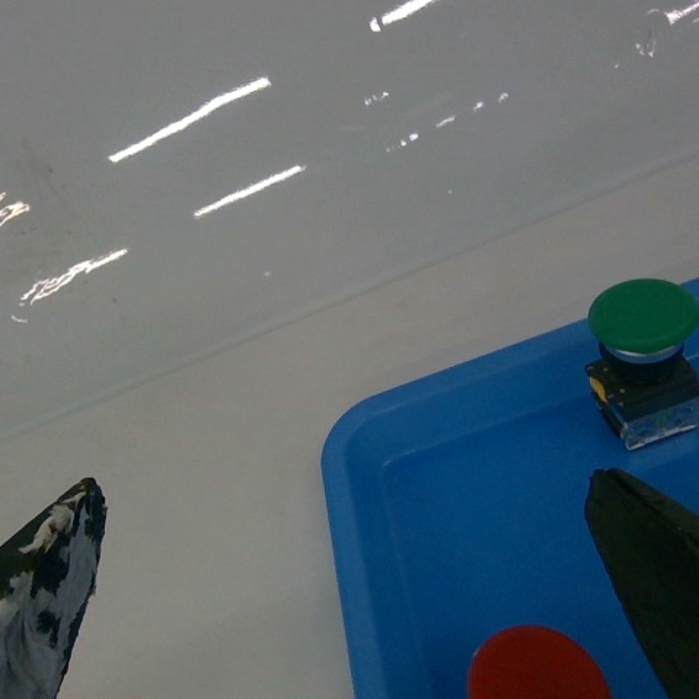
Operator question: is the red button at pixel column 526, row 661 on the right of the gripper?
yes
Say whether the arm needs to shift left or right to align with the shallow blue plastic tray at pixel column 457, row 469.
Hmm, right.
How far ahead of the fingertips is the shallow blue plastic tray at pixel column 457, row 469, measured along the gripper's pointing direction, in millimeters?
155 millimeters.
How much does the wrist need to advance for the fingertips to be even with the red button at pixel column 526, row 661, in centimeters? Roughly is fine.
Roughly 2 centimeters ahead of the tips.
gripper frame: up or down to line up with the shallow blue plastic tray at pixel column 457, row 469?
Move down.
